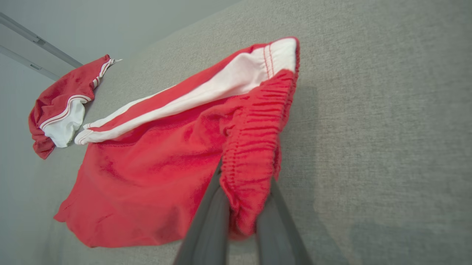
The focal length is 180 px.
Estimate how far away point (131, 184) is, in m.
0.150
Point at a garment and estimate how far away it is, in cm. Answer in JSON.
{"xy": [56, 115], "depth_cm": 37.4}
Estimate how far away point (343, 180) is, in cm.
10.3
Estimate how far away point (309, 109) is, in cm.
12.9
